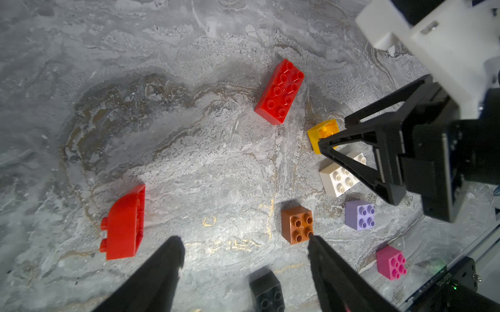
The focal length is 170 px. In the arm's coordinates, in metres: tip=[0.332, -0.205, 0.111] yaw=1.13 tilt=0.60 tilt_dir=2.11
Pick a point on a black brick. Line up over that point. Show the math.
Black brick: at (267, 292)
Where the gripper would land: (213, 200)
Gap right in the image ~ 0.056 m
Gap up in the image ~ -0.095 m
Image right, in the arm's axes = (cos(yaw), sin(yaw)) = (cos(1.13), sin(1.13)) = (0.427, 0.904)
Image up, in the arm's axes = (-sin(yaw), cos(yaw)) = (-0.904, 0.427)
Move = gap right * image right + gap up * image up = 0.056 * (0.427, 0.904) + (-0.095) * (-0.904, 0.427) = (0.110, 0.010) m
Target = tip + move = (0.332, -0.205) + (0.110, 0.010) = (0.442, -0.195) m
Length of the move = sqrt(0.110**2 + 0.010**2) = 0.110 m
Lined up to begin with (within 0.02 m)? 0.110 >= 0.02, so no
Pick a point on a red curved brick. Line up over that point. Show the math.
Red curved brick: at (125, 223)
Where the gripper would land: (213, 200)
Gap right in the image ~ -0.073 m
Gap up in the image ~ -0.002 m
Image right, in the arm's axes = (cos(yaw), sin(yaw)) = (cos(1.13), sin(1.13)) = (0.427, 0.904)
Image up, in the arm's axes = (-sin(yaw), cos(yaw)) = (-0.904, 0.427)
Move = gap right * image right + gap up * image up = -0.073 * (0.427, 0.904) + (-0.002) * (-0.904, 0.427) = (-0.029, -0.067) m
Target = tip + move = (0.332, -0.205) + (-0.029, -0.067) = (0.303, -0.272) m
Length of the move = sqrt((-0.029)**2 + (-0.067)**2) = 0.073 m
Lined up to begin with (within 0.02 m)? 0.073 >= 0.02, so no
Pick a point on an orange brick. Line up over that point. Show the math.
Orange brick: at (297, 223)
Where the gripper would land: (213, 200)
Gap right in the image ~ 0.094 m
Gap up in the image ~ -0.030 m
Image right, in the arm's axes = (cos(yaw), sin(yaw)) = (cos(1.13), sin(1.13)) = (0.427, 0.904)
Image up, in the arm's axes = (-sin(yaw), cos(yaw)) = (-0.904, 0.427)
Move = gap right * image right + gap up * image up = 0.094 * (0.427, 0.904) + (-0.030) * (-0.904, 0.427) = (0.067, 0.072) m
Target = tip + move = (0.332, -0.205) + (0.067, 0.072) = (0.399, -0.133) m
Length of the move = sqrt(0.067**2 + 0.072**2) = 0.098 m
Lined up to begin with (within 0.02 m)? 0.098 >= 0.02, so no
